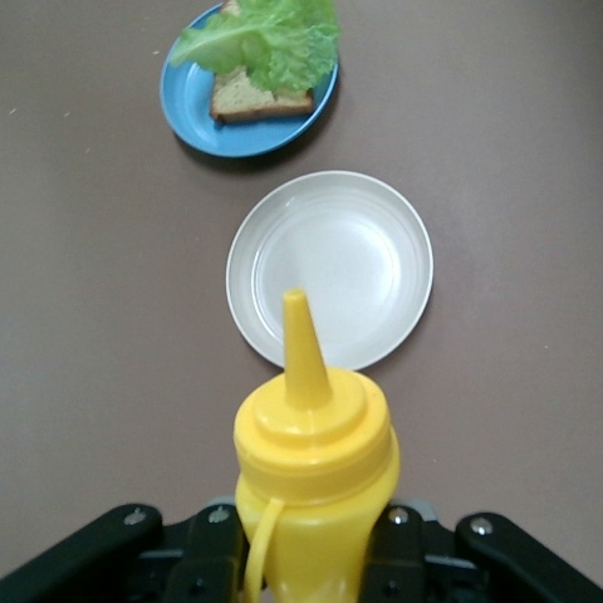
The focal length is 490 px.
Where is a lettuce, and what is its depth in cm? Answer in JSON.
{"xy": [283, 40], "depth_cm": 48.1}
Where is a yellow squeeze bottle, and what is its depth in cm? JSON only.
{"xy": [317, 446], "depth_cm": 10.2}
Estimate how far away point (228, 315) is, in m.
0.488
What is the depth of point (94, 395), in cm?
49.2
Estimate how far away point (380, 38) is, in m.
0.530
